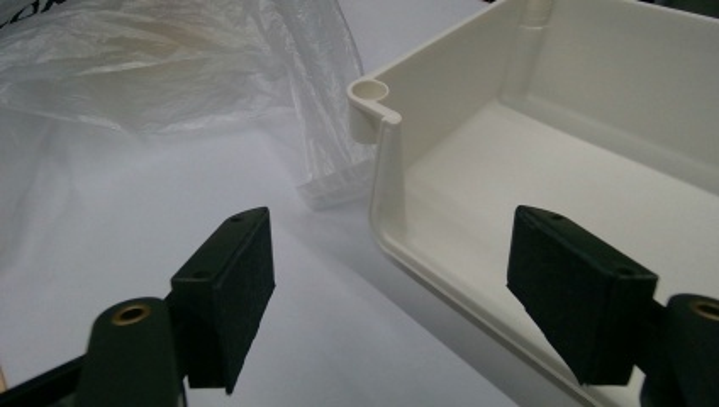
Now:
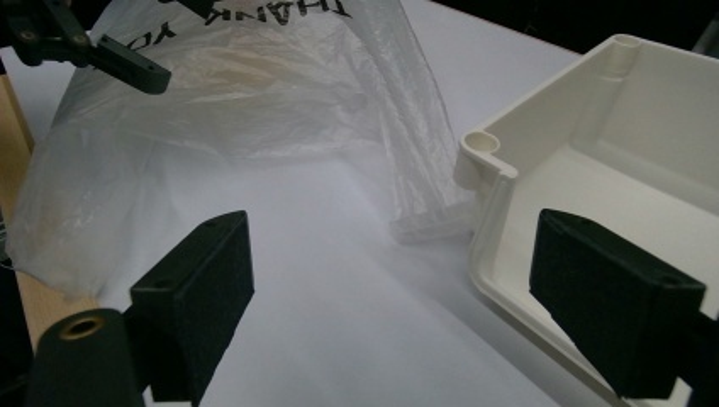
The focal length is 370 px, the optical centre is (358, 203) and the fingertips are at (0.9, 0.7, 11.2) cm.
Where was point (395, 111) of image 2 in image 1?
[304, 72]
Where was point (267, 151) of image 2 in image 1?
[179, 125]
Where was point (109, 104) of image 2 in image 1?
out of view
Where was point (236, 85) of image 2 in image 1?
[135, 53]
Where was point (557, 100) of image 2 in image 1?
[469, 50]
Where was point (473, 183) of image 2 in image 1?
[368, 136]
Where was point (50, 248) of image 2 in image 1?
out of view
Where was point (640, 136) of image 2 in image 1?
[566, 87]
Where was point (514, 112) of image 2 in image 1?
[413, 60]
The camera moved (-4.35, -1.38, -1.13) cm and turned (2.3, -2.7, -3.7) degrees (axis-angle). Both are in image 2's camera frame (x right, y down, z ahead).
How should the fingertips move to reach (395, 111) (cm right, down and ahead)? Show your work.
Match in image 1: (304, 72)
Lens distortion: small
Without the rotation = (304, 72) rotated by (-2.3, 2.7, 3.7) degrees = (330, 87)
Parallax in x = 330 - 395 = -65 px
Pixels from centre = 330 - 358 = -28 px
Depth = (focal length * move right - pixels from centre * move ahead) / parallax = (370 * (-4.35) - (-28) * (-1.13)) / (-65) = (-1609.5 - 31.64) / (-65) = -1641.14 / (-65) = 25.2 cm
Right of the camera = (x - centre x) * depth / focal length = (395 - 358) * 25.2 / 370 = 2.5 cm
Down from the camera = (y - centre y) * depth / focal length = (111 - 203) * 25.2 / 370 = -6.3 cm
Offset = (right, down, depth) - fingertips = (2.5, -6.3, 25.2) - (0.9, 0.7, 11.2) = (1.6, -7.0, 14.0) cm
Between the fingers? no
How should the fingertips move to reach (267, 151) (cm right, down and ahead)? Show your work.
Match in image 1: (179, 125)
Lens distortion: small
Without the rotation = (179, 125) rotated by (-2.3, 2.7, 3.7) degrees = (206, 131)
Parallax in x = 206 - 267 = -61 px
Pixels from centre = 206 - 358 = -152 px
Depth = (focal length * move right - pixels from centre * move ahead) / parallax = (370 * (-4.35) - (-152) * (-1.13)) / (-61) = (-1609.5 - 171.76) / (-61) = -1781.26 / (-61) = 29.2 cm
Right of the camera = (x - centre x) * depth / focal length = (267 - 358) * 29.2 / 370 = -7.2 cm
Down from the camera = (y - centre y) * depth / focal length = (151 - 203) * 29.2 / 370 = -4.1 cm
Offset = (right, down, depth) - fingertips = (-7.2, -4.1, 29.2) - (0.9, 0.7, 11.2) = (-8.1, -4.8, 18.0) cm
Between the fingers? no
